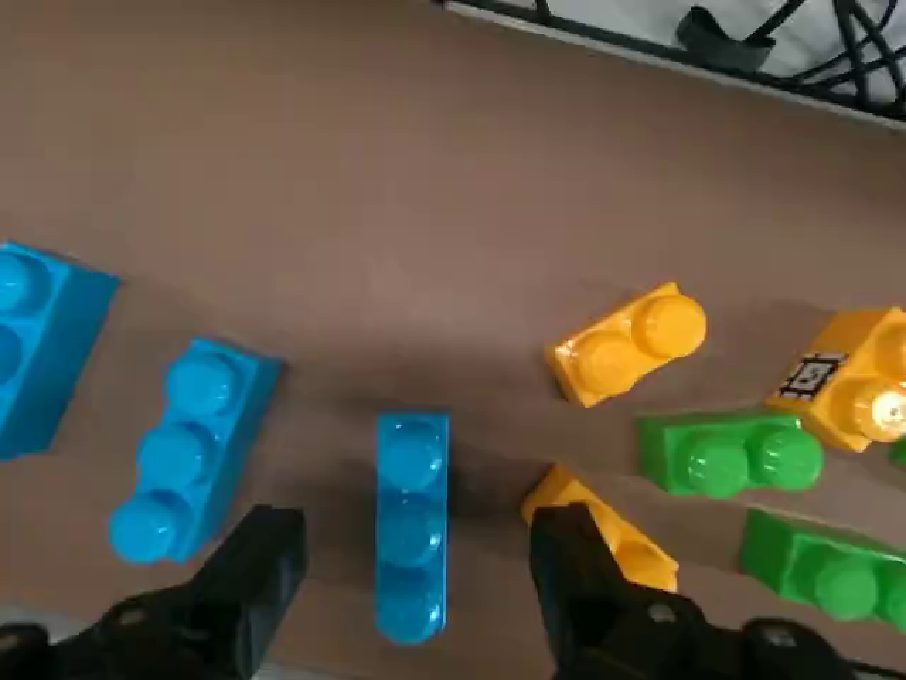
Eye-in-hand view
Query: Could you tell me the width of the blue block at pixel <412, 529>?
Result: About 2.9 cm.
Query: How far is the green block at pixel <729, 456> from me, looking through this camera?
Result: About 22.5 cm.
Query: Give the true size of the blue block at pixel <412, 529> along its longest axis.
Result: About 9.1 cm.
Query: Quick one: depth of the blue block at pixel <412, 529>?
Result: About 21.6 cm.
Query: Estimate how far from the lens the yellow block at pixel <630, 344> is.
Result: About 22.5 cm.
